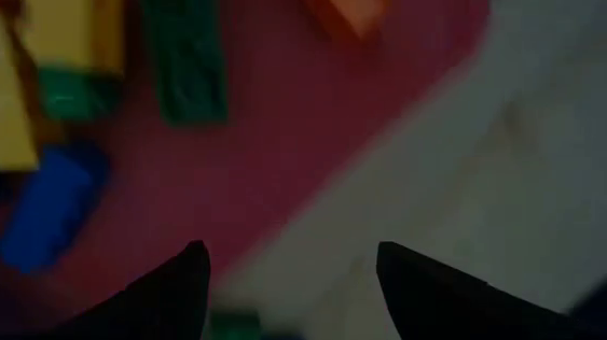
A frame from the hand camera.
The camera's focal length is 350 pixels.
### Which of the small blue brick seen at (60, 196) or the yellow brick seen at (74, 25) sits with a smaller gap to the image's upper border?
The yellow brick.

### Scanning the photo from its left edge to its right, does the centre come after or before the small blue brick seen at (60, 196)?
After.

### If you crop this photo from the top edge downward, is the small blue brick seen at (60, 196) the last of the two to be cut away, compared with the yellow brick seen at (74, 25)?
Yes.

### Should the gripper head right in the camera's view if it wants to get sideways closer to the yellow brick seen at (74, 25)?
No.

